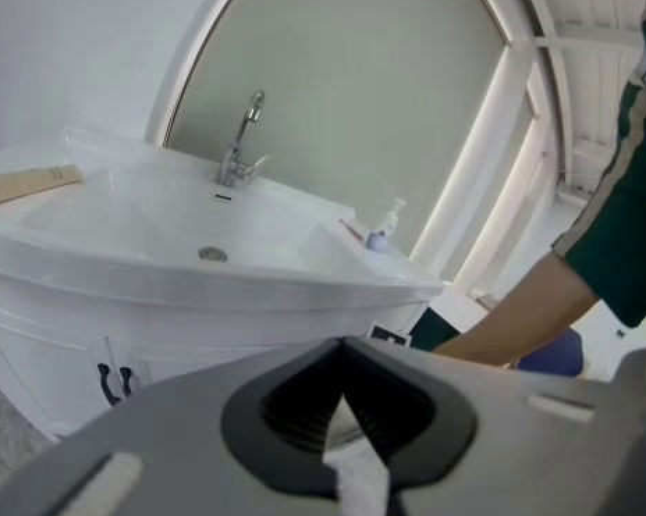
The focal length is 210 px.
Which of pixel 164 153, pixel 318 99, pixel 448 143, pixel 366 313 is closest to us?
pixel 366 313

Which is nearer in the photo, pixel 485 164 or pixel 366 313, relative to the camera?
pixel 366 313

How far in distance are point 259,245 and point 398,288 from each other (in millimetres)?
409

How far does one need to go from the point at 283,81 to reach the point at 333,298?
0.79 meters

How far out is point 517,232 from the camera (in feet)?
7.15

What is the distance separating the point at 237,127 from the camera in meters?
0.65

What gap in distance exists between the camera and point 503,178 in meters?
1.60

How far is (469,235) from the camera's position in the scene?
180.2 cm

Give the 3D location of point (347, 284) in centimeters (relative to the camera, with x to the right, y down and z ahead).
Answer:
(3.6, 3.9, 30.7)

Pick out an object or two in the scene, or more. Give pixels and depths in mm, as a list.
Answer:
- soap bottle (382, 227): 586 mm

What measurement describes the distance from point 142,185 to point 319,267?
0.50 metres

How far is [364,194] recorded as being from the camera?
1.03 meters

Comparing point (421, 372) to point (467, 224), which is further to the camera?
point (467, 224)

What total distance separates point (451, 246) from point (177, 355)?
1.63 meters

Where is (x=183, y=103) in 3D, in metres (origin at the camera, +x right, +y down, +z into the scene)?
(-0.485, -0.509, 0.529)

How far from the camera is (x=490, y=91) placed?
983 mm

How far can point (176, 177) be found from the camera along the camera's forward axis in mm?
466

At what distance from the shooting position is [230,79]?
0.55 m
